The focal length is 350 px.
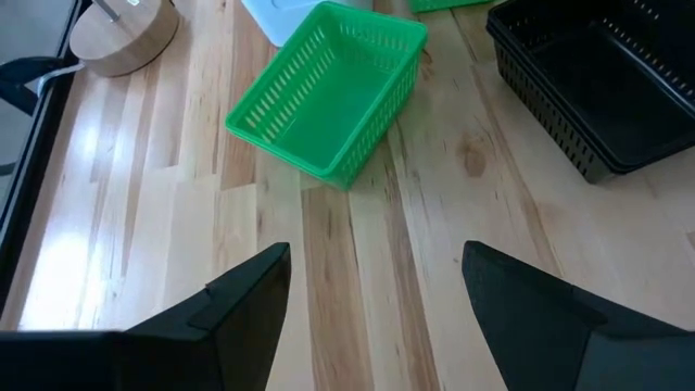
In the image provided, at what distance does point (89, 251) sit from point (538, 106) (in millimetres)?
441

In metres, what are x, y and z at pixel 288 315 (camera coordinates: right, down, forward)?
(-0.049, 0.093, 0.279)

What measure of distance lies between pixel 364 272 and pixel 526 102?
19.8cm

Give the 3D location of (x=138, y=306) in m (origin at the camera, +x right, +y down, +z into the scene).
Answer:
(-0.191, 0.098, 0.315)

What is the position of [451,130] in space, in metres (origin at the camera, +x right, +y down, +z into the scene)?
(0.089, -0.060, 0.310)

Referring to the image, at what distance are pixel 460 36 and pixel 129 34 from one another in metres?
0.403

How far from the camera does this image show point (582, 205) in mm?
258

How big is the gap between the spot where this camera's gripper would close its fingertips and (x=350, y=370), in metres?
0.177

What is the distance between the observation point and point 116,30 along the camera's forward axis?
450mm

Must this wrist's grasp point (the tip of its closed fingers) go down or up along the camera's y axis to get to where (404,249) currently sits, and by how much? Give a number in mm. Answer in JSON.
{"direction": "down", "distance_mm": 21}

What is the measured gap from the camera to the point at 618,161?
0.722 feet

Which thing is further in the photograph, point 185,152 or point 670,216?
point 185,152

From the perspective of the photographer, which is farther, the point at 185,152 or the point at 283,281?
the point at 185,152

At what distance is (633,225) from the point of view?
0.803 ft

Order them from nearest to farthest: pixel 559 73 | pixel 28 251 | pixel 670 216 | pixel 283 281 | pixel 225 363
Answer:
1. pixel 225 363
2. pixel 283 281
3. pixel 670 216
4. pixel 559 73
5. pixel 28 251

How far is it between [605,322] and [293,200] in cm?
27.8

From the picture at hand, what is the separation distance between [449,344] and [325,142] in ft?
0.667

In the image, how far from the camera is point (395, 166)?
310 mm

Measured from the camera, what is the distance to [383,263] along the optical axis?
278 millimetres

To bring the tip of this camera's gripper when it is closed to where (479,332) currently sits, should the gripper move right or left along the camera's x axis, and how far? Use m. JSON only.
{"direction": "right", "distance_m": 0.079}

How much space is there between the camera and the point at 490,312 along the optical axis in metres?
0.091

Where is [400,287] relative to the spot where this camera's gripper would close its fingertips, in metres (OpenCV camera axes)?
(0.028, 0.048, 0.158)

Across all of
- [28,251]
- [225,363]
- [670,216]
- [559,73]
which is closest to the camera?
[225,363]

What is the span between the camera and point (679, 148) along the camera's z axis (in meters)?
0.219

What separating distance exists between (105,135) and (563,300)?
1.633ft

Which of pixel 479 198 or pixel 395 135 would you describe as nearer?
pixel 479 198

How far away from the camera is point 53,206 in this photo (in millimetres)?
393
